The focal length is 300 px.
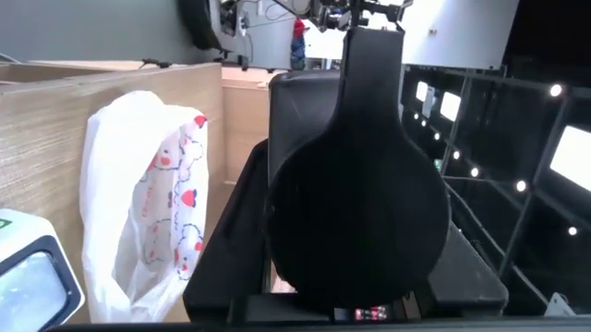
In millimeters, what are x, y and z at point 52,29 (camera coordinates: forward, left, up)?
(1066, 863, 480)

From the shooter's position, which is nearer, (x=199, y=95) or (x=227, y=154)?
(x=199, y=95)

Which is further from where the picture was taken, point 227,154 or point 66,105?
point 227,154

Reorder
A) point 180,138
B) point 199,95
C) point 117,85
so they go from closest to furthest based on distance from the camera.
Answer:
point 117,85 → point 180,138 → point 199,95

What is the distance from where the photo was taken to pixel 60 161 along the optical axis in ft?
1.138

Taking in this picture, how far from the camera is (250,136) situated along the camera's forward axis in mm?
843

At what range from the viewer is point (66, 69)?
75.9 centimetres

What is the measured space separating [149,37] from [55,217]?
1.545m

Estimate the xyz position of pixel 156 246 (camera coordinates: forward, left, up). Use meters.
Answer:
(0.514, 0.236, -0.141)

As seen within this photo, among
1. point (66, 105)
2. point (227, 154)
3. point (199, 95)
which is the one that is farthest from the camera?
point (227, 154)

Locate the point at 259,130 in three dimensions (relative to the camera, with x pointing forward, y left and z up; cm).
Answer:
(83.6, 9.9, 9.5)

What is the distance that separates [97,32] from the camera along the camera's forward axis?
1.268m

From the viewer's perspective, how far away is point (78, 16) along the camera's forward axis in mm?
1166

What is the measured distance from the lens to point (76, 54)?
3.862ft

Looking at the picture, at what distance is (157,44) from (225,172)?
1.212 m

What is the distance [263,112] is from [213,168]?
201 millimetres

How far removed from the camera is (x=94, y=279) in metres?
0.361

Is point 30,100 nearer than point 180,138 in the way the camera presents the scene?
Yes

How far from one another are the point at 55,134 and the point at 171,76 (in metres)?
0.253

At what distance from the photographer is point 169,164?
51.7 cm

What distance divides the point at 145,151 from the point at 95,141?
0.063m

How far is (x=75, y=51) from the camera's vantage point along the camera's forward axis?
1172 mm

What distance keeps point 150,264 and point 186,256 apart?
0.068 metres
